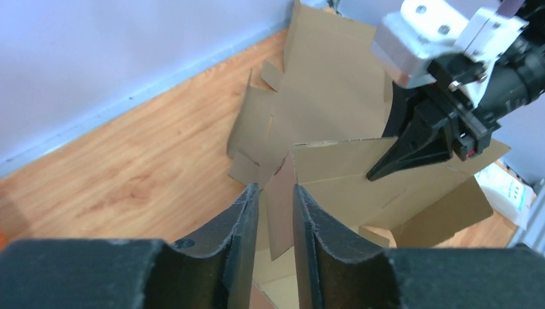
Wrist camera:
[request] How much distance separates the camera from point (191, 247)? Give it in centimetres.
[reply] About 6.9 cm.
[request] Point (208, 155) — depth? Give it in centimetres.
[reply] 53.7 cm, roughly.
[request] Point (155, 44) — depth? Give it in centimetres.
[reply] 51.2 cm or so.
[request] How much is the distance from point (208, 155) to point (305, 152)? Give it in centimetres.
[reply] Around 35.3 cm.
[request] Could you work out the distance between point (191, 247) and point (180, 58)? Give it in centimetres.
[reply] Best guess: 59.1 cm.
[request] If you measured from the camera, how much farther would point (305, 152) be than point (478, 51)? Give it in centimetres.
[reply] About 8.4 cm further away.
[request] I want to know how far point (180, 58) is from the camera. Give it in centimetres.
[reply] About 58.2 cm.
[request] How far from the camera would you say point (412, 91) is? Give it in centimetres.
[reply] Point (412, 91) sits about 20.4 cm away.
